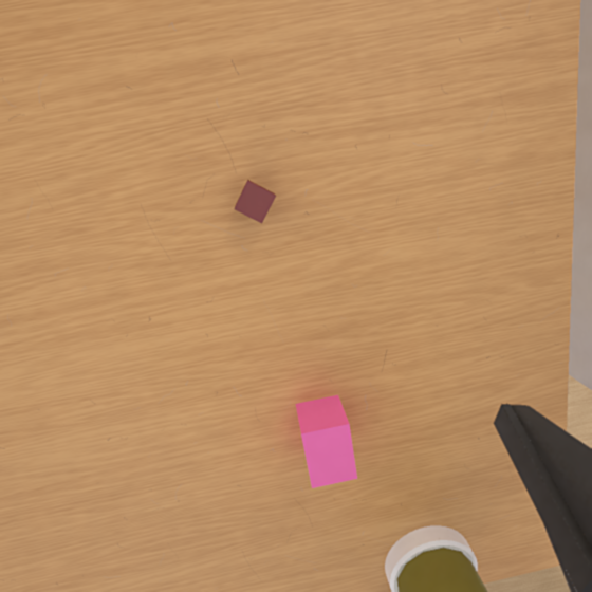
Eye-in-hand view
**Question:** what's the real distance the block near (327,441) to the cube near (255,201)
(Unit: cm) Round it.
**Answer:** approx. 19 centimetres

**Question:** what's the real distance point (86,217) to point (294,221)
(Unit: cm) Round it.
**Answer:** approx. 15 centimetres

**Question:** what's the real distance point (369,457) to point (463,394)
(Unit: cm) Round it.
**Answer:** approx. 10 centimetres

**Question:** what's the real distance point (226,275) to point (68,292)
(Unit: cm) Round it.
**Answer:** approx. 12 centimetres

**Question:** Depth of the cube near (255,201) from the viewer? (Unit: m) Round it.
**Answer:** approx. 0.29 metres

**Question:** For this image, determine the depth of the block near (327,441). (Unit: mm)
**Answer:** approx. 330 millimetres

